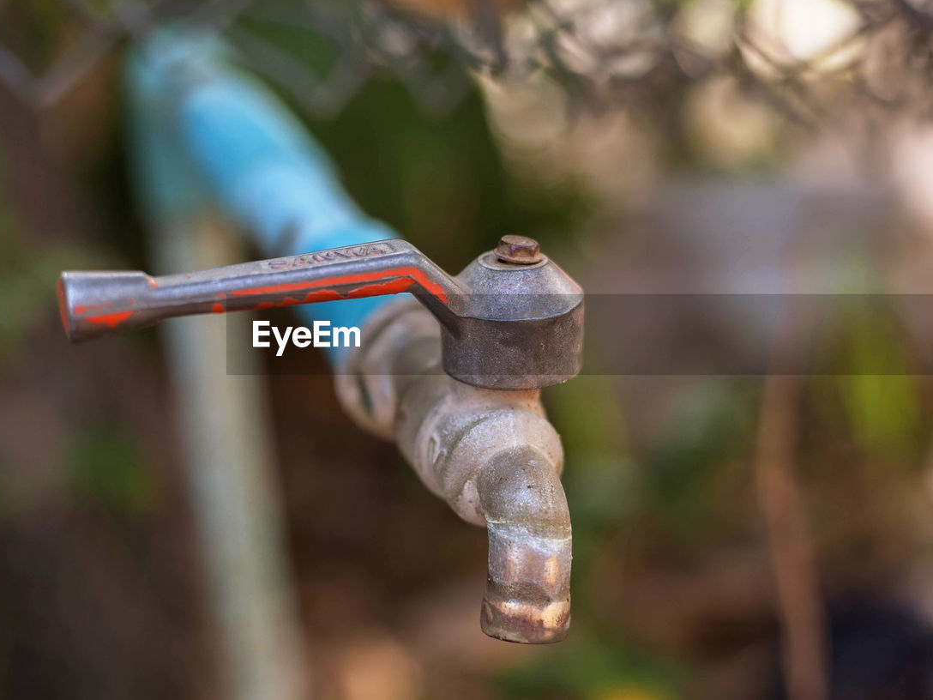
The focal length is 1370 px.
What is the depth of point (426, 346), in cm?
27.1
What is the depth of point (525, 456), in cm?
23.3
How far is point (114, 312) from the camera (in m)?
0.212
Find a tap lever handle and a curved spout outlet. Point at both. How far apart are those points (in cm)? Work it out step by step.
Tap lever handle: at (249, 286), depth ≈ 21.8 cm
Curved spout outlet: at (472, 466), depth ≈ 23.7 cm
Gap in the image plane ≈ 4.8 cm
Depth gap = 23.7 − 21.8 = 1.9 cm
Distance = √(gap in the image plane² + depth gap²) = √(4.8² + 1.9²) = 5.2 cm
